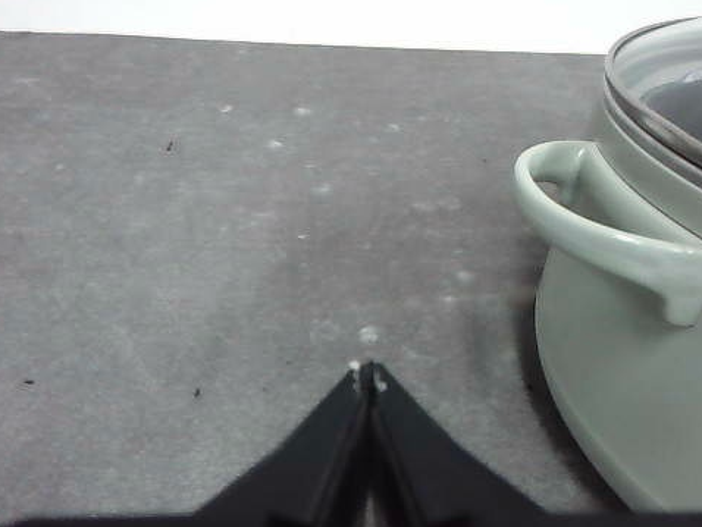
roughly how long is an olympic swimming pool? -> an olympic swimming pool is 50 metres long.
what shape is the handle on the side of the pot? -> it's a curved loop that sticks out from the side.
What's the camera depth reading for the spot @ (679, 385)? Report lengths in centimetres. No need to be exact. Spell it out. -> Nineteen centimetres
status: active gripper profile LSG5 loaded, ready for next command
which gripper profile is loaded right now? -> the loaded gripper profile is LSG5.
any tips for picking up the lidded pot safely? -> keep it level and hold it firmly by its handles so the lid doesn't slide off.
what is distance between the spot at pixel (663, 270) and the spot at pixel (35, 46)
Report lengths in centimetres. No need to be exact. Spell it out. -> Sixty-eight centimetres
How far back from the lens is the spot at pixel (112, 489)? Report lengths in centimetres. No need to be exact. Spell it out. -> Twenty-five centimetres
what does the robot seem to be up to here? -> it's hard to tell, but the gripper is empty and may be about to work with the pale green pot.
How long would a straight line from the spot at pixel (285, 263) to the spot @ (679, 385) be? Report lengths in centimetres. No need to be exact. Spell it out. -> Twenty-three centimetres
